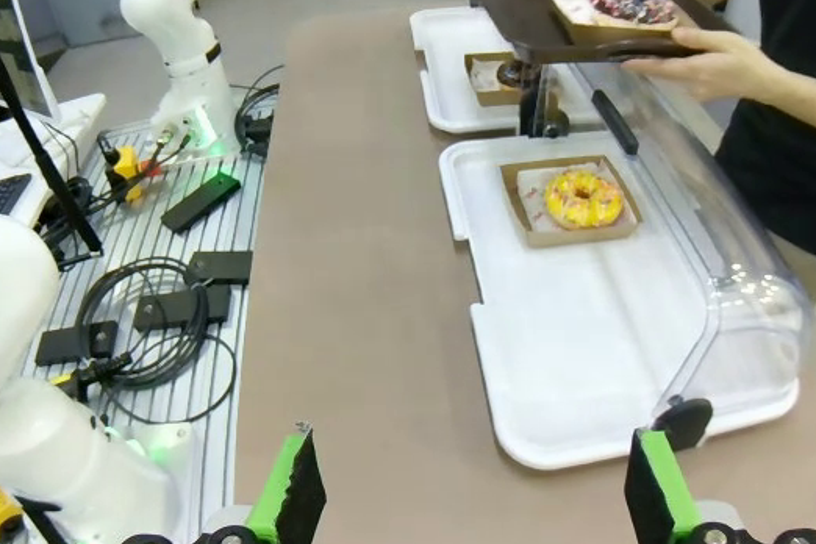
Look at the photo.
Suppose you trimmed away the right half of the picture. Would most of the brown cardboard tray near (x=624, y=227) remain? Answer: no
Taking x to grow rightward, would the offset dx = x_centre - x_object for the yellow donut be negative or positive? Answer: negative
